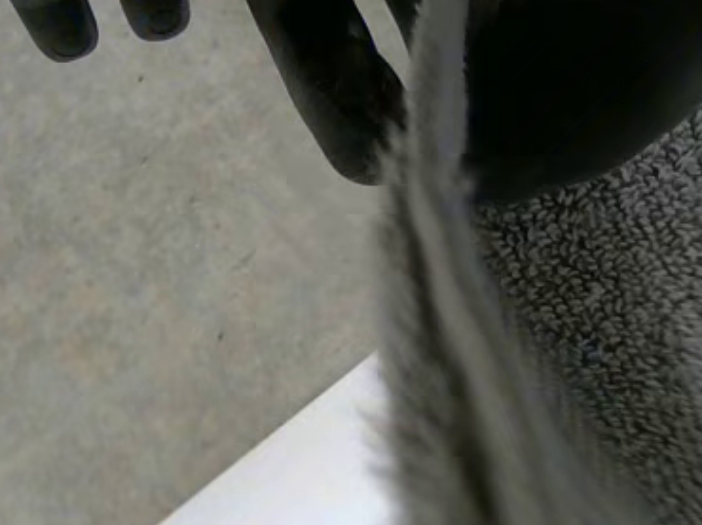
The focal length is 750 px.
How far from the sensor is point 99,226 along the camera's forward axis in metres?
0.619

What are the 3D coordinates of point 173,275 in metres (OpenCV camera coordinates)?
(-0.151, 0.011, 0.642)

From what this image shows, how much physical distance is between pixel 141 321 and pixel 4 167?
0.534 ft

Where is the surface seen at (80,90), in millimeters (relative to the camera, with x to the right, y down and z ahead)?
(-217, -139, 604)

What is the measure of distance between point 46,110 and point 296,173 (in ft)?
0.690

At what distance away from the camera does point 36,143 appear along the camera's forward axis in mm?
598

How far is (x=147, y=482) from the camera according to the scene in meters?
0.650

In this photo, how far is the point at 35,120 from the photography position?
59.6 cm

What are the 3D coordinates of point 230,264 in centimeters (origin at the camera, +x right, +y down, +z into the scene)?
(-10.5, 0.1, 65.7)

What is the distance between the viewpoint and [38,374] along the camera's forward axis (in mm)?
615

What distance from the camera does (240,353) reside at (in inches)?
26.24

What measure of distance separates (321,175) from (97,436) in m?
0.295

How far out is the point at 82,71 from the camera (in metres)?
0.603

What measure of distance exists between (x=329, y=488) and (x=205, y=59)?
36.4 cm

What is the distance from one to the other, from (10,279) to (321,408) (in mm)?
280

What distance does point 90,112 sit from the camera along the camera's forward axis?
608 mm

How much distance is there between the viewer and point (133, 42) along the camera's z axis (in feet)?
2.013

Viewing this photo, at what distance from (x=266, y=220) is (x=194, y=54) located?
0.154 meters
